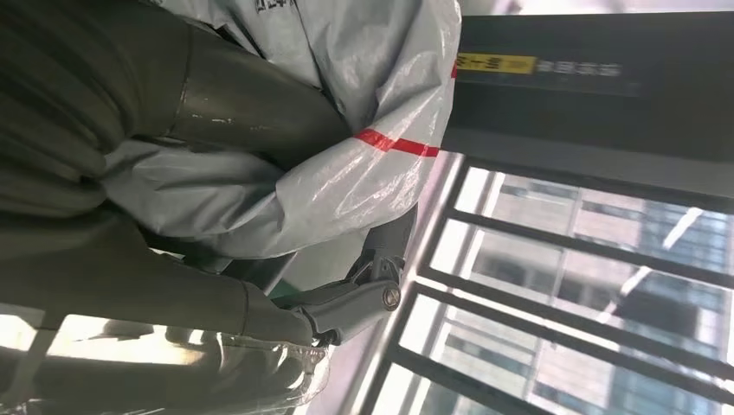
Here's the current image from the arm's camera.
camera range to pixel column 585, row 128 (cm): 29.1
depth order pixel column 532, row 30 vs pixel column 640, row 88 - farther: pixel column 532, row 30
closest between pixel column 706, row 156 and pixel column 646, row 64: pixel column 706, row 156
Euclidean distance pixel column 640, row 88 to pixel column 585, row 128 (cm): 5.5
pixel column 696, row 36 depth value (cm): 29.6
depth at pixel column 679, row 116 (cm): 27.3
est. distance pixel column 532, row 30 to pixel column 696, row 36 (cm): 12.3
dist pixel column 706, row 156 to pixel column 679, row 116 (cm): 3.6
